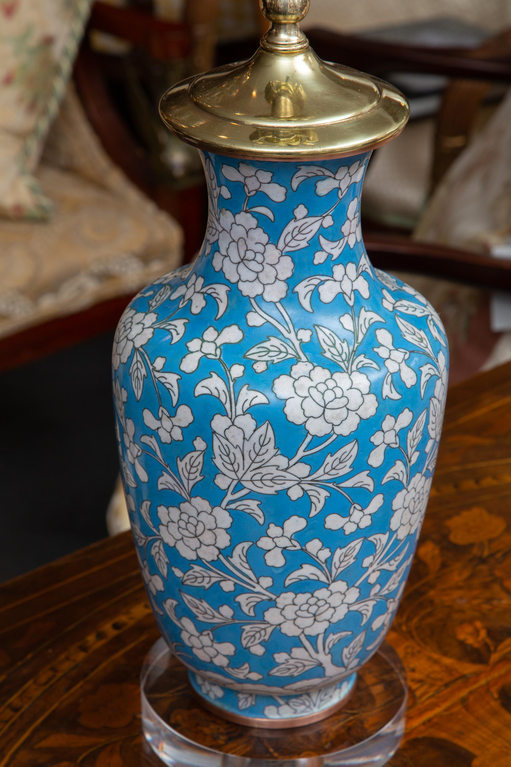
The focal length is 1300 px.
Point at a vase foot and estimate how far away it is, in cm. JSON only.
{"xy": [273, 705], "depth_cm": 91.2}
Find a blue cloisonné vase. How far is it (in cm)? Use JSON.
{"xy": [277, 440], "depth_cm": 76.4}
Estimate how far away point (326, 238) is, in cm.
78.9
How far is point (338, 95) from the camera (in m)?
0.758
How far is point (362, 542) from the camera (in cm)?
81.0
